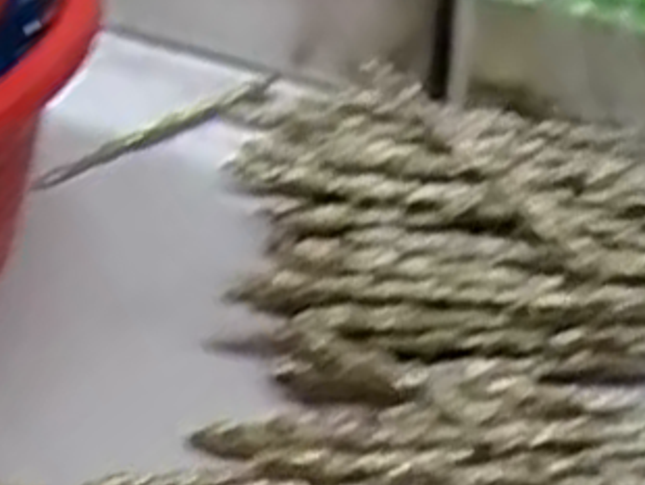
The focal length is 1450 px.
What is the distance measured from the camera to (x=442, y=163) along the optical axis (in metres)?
0.632

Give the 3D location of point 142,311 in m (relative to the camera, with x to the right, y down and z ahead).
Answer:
(-0.078, 0.030, 0.626)

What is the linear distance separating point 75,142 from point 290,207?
0.498 feet

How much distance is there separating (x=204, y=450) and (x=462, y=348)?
11.3 centimetres

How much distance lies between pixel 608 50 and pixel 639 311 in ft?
0.433

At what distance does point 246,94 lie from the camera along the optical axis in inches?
30.71

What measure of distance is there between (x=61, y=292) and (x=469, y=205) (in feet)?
0.594

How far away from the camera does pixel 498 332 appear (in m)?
0.594

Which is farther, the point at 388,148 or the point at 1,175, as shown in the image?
the point at 388,148

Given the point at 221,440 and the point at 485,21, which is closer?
the point at 221,440

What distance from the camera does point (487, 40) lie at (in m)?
0.733

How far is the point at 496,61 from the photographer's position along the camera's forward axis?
0.734 meters

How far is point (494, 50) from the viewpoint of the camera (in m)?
0.731

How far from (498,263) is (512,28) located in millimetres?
167

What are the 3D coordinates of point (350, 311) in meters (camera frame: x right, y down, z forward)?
(0.011, 0.027, 0.588)

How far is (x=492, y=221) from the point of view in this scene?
2.005 feet

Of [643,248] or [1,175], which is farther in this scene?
[643,248]

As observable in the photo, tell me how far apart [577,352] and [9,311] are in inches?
9.55

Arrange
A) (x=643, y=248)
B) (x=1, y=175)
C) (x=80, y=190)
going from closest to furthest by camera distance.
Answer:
1. (x=1, y=175)
2. (x=643, y=248)
3. (x=80, y=190)

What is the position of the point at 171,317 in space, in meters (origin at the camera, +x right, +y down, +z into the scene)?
(-0.065, 0.032, 0.622)

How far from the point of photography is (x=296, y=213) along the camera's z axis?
2.007ft

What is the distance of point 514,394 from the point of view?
585 mm

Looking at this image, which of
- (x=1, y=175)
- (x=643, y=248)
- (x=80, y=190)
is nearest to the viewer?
(x=1, y=175)
